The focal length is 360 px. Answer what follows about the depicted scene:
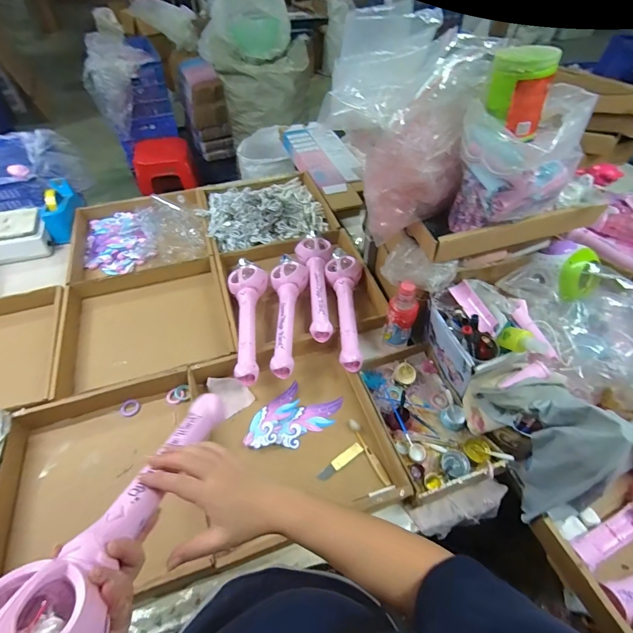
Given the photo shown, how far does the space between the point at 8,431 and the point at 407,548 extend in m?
0.732

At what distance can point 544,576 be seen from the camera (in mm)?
754

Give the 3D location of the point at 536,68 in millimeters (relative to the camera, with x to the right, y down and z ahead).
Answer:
(303, -340, 491)

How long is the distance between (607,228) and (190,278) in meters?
1.083

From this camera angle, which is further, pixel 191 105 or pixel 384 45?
pixel 191 105

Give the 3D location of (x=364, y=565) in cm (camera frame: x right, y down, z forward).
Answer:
(4.9, 25.3, 36.3)

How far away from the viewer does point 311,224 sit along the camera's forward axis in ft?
3.590

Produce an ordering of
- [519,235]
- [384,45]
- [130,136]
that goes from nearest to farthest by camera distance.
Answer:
[384,45], [519,235], [130,136]

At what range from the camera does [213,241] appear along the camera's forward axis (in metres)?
1.040

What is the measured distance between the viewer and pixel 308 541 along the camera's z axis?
37.2cm

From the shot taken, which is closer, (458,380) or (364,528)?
(364,528)

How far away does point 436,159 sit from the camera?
59.1 cm

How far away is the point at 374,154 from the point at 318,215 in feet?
1.645

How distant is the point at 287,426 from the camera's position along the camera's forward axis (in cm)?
73.4

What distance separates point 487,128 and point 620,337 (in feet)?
1.702

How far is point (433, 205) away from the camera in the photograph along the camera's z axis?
25.82 inches

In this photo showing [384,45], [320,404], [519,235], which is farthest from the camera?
[320,404]

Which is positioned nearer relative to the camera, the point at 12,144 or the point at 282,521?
the point at 282,521

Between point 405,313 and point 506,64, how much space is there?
432 millimetres

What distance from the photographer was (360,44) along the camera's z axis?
522 millimetres

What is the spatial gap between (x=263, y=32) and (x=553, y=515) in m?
2.402

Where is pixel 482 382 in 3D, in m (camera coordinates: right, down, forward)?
(0.310, 0.123, 0.665)

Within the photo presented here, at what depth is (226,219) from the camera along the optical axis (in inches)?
41.32
